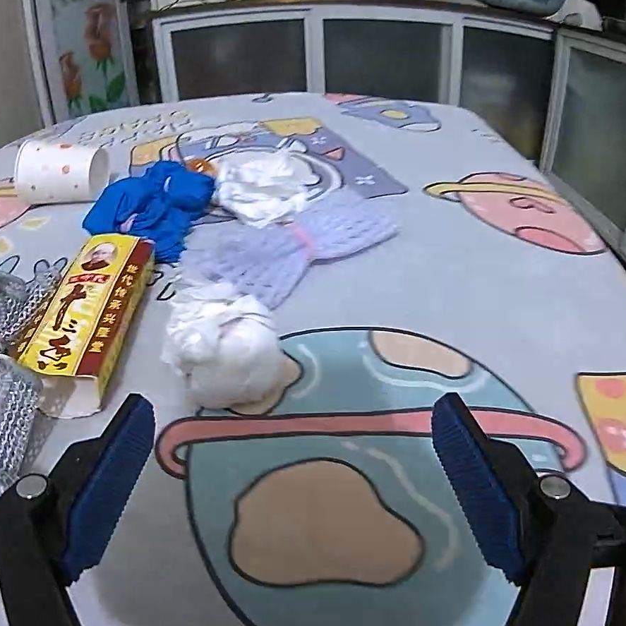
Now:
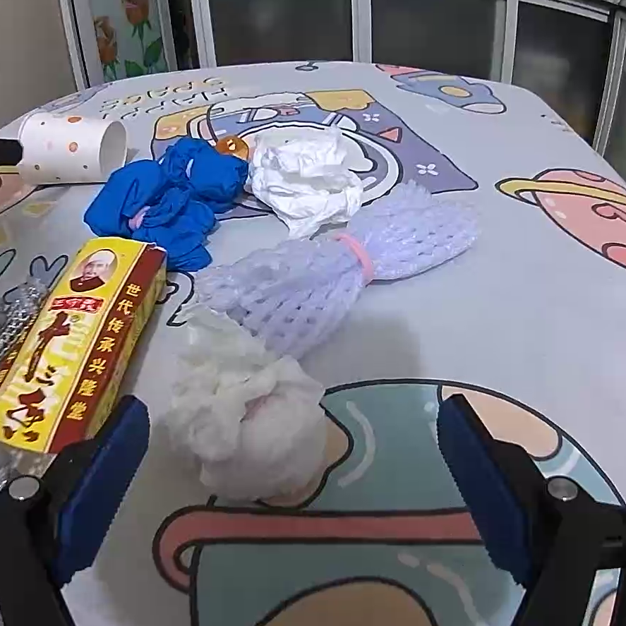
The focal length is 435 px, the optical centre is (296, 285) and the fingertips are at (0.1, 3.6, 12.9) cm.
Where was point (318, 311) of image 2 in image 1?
[273, 279]
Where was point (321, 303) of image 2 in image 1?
[275, 274]
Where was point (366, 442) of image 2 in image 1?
[314, 371]
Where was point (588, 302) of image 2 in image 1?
[499, 270]
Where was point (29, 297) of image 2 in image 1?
[45, 280]
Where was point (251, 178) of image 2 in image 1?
[217, 191]
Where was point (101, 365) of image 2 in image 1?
[112, 318]
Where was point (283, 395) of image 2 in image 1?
[247, 320]
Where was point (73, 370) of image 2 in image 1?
[91, 321]
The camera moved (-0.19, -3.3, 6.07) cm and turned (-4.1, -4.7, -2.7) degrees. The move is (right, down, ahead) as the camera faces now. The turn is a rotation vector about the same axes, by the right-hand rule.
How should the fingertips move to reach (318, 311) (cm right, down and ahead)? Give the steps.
In image 1: (273, 279)
Lens distortion: small
With the camera's turn undone = (273, 279) rotated by (4.1, 4.7, 2.7) degrees = (310, 248)
Shift in y = 248 − 311 = -63 px
Pixels from centre = 248 − 285 = -37 px
Depth = (focal length × move down − pixels from centre × move ahead) ÷ shift = (435 × (-3.3) − (-37) × 6.07) ÷ (-63) = (-1435.5 − (-224.59)) ÷ (-63) = -1210.91 ÷ (-63) = 19.2 cm
Right of the camera = (x − centre x) × depth ÷ focal length = (318 − 296) × 19.2 ÷ 435 = 1.0 cm
Down from the camera = (y − centre y) × depth ÷ focal length = (311 − 285) × 19.2 ÷ 435 = 1.1 cm
Offset = (right, down, depth) − fingertips = (1.0, 1.1, 19.2) − (0.1, 3.6, 12.9) = (0.9, -2.5, 6.3) cm
Between the fingers? no
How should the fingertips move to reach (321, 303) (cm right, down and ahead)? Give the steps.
In image 1: (275, 274)
Lens distortion: small
With the camera's turn undone = (275, 274) rotated by (4.1, 4.7, 2.7) degrees = (312, 243)
Shift in y = 243 − 303 = -60 px
Pixels from centre = 243 − 285 = -42 px
Depth = (focal length × move down − pixels from centre × move ahead) ÷ shift = (435 × (-3.3) − (-42) × 6.07) ÷ (-60) = (-1435.5 − (-254.94)) ÷ (-60) = -1180.56 ÷ (-60) = 19.7 cm
Right of the camera = (x − centre x) × depth ÷ focal length = (321 − 296) × 19.7 ÷ 435 = 1.1 cm
Down from the camera = (y − centre y) × depth ÷ focal length = (303 − 285) × 19.7 ÷ 435 = 0.8 cm
Offset = (right, down, depth) − fingertips = (1.1, 0.8, 19.7) − (0.1, 3.6, 12.9) = (1.0, -2.8, 6.8) cm
Between the fingers? no
